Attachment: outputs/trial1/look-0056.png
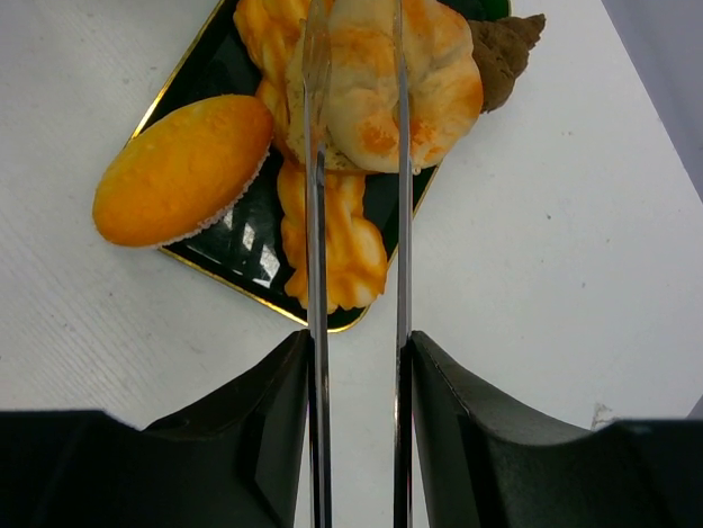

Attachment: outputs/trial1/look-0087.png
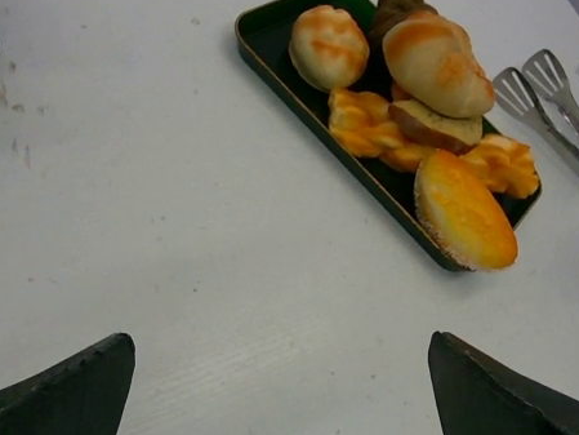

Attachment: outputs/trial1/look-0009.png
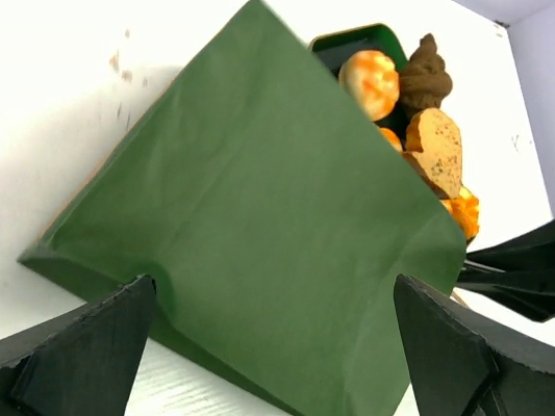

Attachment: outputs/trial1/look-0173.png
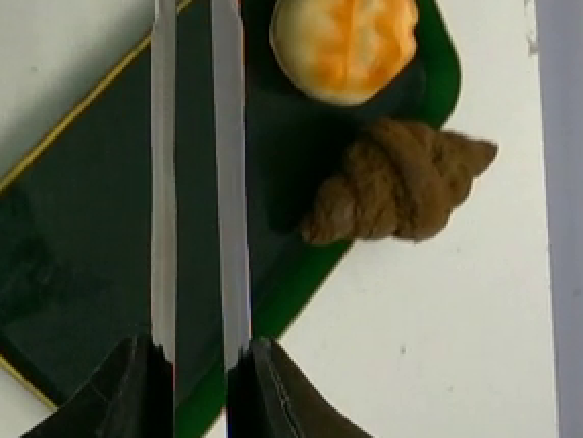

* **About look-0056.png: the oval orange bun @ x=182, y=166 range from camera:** 23.6 centimeters
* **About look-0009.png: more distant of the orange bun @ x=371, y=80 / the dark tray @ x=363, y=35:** the dark tray
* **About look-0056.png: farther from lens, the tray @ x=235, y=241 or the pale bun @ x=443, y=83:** the tray
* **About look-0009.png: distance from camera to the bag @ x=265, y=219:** 24.7 centimeters
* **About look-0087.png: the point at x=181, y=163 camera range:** 39.6 centimeters
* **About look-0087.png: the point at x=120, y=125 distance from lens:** 39.4 centimeters
